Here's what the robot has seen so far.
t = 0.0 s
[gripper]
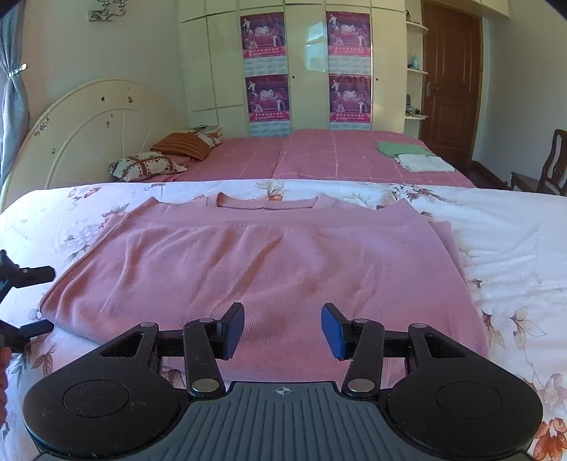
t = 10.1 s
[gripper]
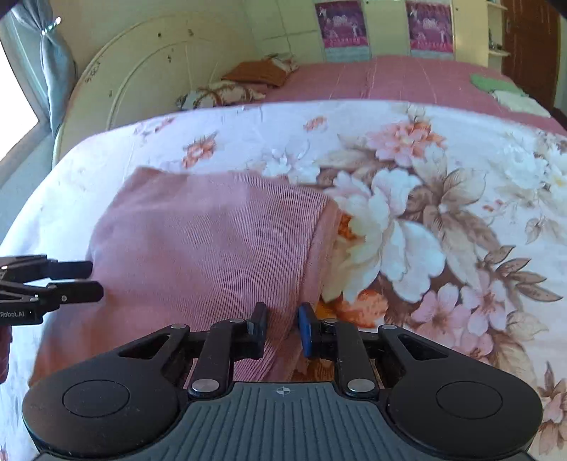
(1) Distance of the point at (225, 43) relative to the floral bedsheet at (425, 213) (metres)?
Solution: 1.94
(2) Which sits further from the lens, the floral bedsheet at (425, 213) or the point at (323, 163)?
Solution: point at (323, 163)
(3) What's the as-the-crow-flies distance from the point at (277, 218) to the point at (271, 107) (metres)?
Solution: 0.30
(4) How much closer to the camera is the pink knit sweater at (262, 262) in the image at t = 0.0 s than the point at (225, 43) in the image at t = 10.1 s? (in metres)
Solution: 1.15
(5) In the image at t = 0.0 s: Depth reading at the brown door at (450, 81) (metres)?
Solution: 2.09
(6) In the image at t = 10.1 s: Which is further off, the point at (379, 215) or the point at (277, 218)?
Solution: point at (379, 215)
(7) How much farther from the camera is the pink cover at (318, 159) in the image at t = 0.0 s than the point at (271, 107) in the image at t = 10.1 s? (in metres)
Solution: 0.88
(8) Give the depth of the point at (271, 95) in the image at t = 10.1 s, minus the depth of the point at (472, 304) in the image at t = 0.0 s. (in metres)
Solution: 1.04
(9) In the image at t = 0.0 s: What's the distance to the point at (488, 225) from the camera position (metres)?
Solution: 0.32
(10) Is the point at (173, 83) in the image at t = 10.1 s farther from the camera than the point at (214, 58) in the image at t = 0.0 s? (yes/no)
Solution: no
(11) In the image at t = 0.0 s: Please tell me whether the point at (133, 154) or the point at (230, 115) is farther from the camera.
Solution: point at (230, 115)
